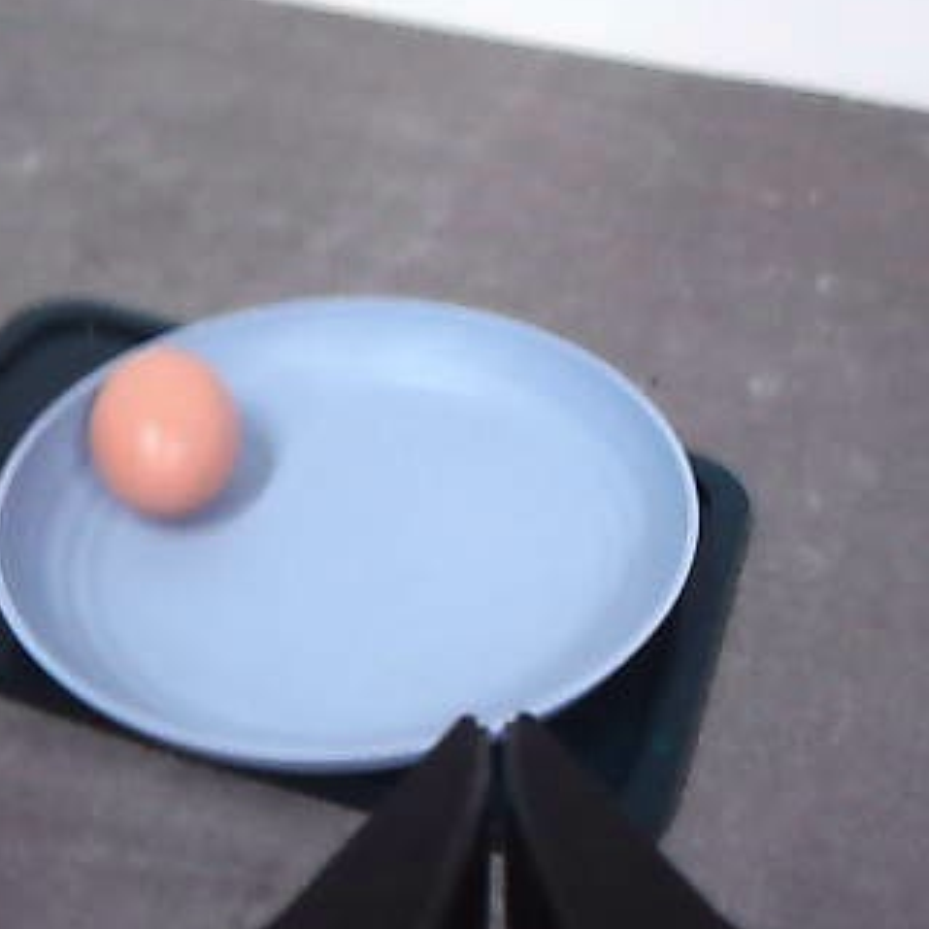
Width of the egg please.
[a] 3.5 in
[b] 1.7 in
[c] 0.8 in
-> [b] 1.7 in
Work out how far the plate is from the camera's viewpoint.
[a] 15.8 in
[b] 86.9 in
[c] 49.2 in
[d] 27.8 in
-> [a] 15.8 in
